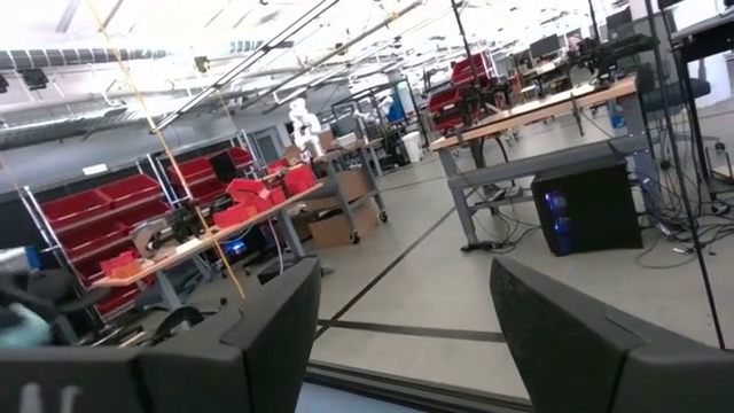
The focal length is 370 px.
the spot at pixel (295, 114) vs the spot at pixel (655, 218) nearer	spot at pixel (655, 218)
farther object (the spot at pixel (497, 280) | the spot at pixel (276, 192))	spot at pixel (276, 192)
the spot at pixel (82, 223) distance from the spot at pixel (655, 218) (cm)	428
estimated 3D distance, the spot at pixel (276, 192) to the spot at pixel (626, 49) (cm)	246
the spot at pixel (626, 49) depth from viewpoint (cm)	217
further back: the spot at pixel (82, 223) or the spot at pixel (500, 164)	spot at pixel (82, 223)
